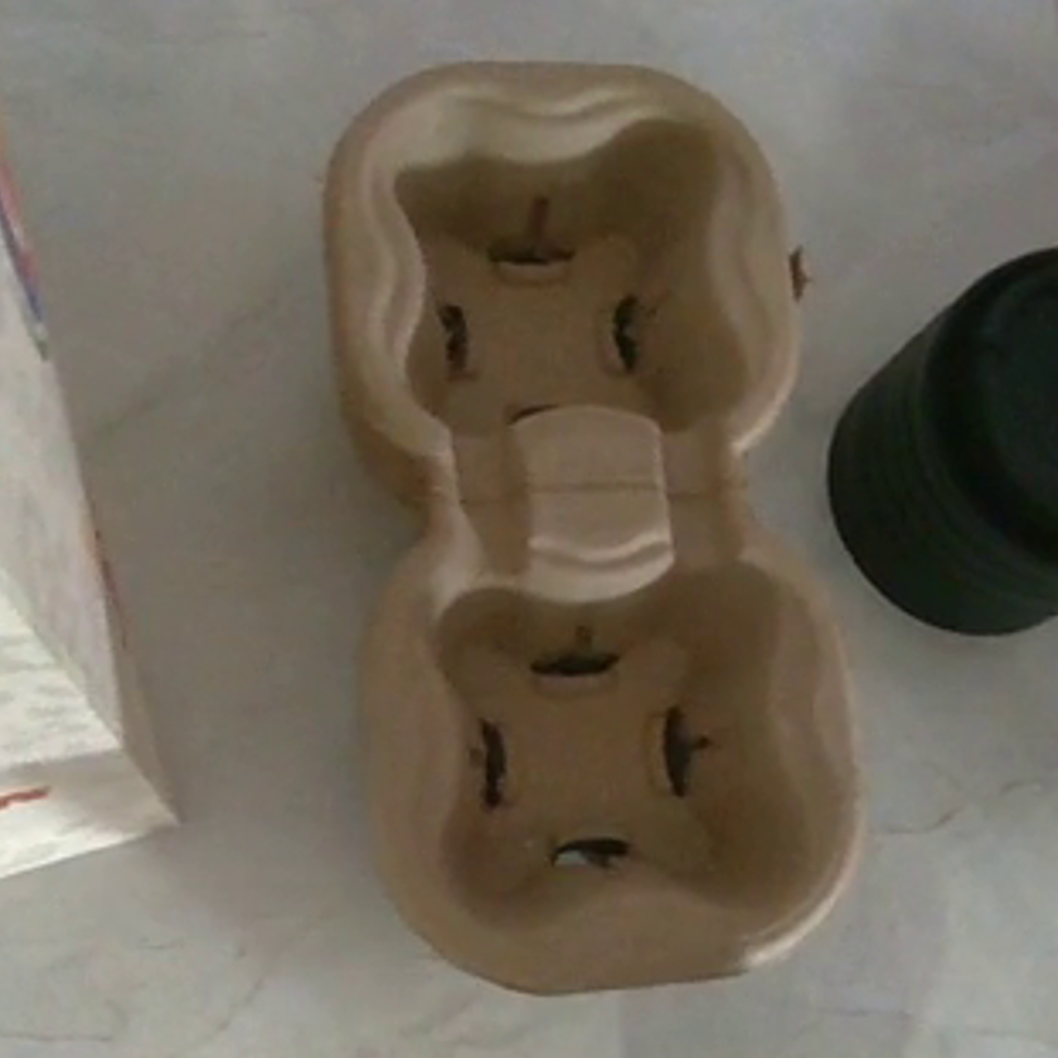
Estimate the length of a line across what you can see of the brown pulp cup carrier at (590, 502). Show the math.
Real size ≈ 21.5 cm
Edge pixels: (556, 65), (628, 984)
Size in pixels = √((628 - 556)² + (984 - 65)²) = 922 px
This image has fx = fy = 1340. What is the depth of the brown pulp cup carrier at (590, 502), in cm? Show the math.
Depth = focal length × real size / size in pixels = 1340 × 21.5 / 922 = 31.2 cm
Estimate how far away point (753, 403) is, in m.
0.310
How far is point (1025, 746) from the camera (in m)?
0.388
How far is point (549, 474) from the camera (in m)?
0.297
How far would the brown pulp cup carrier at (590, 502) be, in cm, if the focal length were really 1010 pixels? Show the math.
Depth = focal length × real size / size in pixels = 1010 × 21.5 / 922 = 23.6 cm
